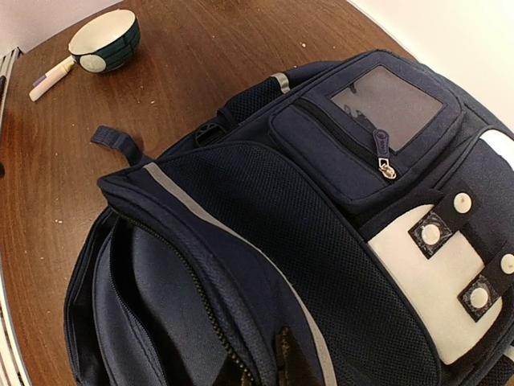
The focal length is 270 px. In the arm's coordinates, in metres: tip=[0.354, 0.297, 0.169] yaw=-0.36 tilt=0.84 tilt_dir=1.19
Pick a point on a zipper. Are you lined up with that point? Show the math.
Zipper: at (379, 161)
Going straight down, the gripper lands at: (266, 337)
Offset right in the picture ≈ 0.086 m
Offset up in the picture ≈ 0.108 m
Picture right, in the arm's axes = (cos(yaw), sin(yaw)) = (cos(-0.36), sin(-0.36)) = (0.936, -0.352)
Picture up, in the arm's axes = (-sin(yaw), cos(yaw)) = (0.352, 0.936)
Move = offset right · picture right + offset up · picture up = 0.086 · (0.936, -0.352) + 0.108 · (0.352, 0.936) = (0.119, 0.071) m
New position = tip + move = (0.354, 0.297) + (0.119, 0.071) = (0.473, 0.368) m
Distance to move = √(0.119² + 0.071²) = 0.139 m
Lined up (within 0.02 m)? 0.139 ≥ 0.02, so no
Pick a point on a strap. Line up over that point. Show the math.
Strap: at (108, 137)
Going straight down, the gripper lands at: (266, 337)
Offset right in the picture ≈ -0.194 m
Offset up in the picture ≈ 0.204 m
Picture right, in the arm's axes = (cos(yaw), sin(yaw)) = (cos(-0.36), sin(-0.36)) = (0.936, -0.352)
Picture up, in the arm's axes = (-sin(yaw), cos(yaw)) = (0.352, 0.936)
Move = offset right · picture right + offset up · picture up = -0.194 · (0.936, -0.352) + 0.204 · (0.352, 0.936) = (-0.110, 0.259) m
New position = tip + move = (0.354, 0.297) + (-0.110, 0.259) = (0.244, 0.556) m
Distance to move = √((-0.110)² + 0.259²) = 0.281 m
Lined up to begin with (within 0.02 m)? 0.281 ≥ 0.02, so no
